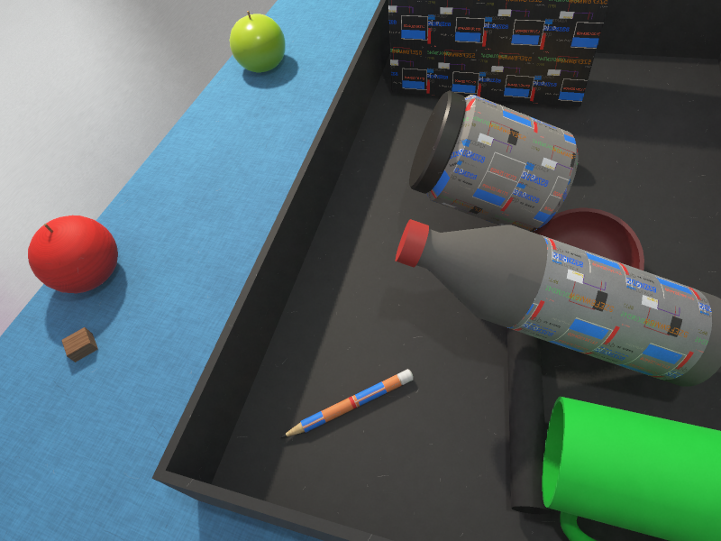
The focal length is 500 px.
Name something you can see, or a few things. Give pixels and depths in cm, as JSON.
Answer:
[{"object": "block", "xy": [79, 344], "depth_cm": 44.7}, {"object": "pen", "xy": [351, 403], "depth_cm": 38.9}, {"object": "jar", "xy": [494, 162], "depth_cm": 36.7}, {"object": "bottle", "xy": [574, 298], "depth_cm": 30.9}]

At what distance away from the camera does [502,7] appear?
499mm

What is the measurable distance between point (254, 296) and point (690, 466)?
11.87 inches

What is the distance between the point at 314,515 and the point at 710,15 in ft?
2.113

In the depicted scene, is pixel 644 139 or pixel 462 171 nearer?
pixel 462 171

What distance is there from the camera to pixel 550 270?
30.9cm

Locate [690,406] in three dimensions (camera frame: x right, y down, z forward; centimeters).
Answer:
(24.3, 10.0, 36.7)

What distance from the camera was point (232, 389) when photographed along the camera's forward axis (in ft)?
1.263

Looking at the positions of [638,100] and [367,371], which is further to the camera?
[638,100]

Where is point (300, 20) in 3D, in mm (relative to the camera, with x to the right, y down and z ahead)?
(-89, -373, 744)

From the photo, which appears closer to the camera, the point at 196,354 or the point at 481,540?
the point at 481,540

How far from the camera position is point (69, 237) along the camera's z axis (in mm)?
451

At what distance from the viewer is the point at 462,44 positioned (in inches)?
21.17

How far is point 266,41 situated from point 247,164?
17.5 centimetres

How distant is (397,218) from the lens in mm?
501

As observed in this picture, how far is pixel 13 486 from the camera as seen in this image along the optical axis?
396 mm

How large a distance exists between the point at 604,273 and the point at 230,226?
36.3cm

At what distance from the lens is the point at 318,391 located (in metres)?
0.407
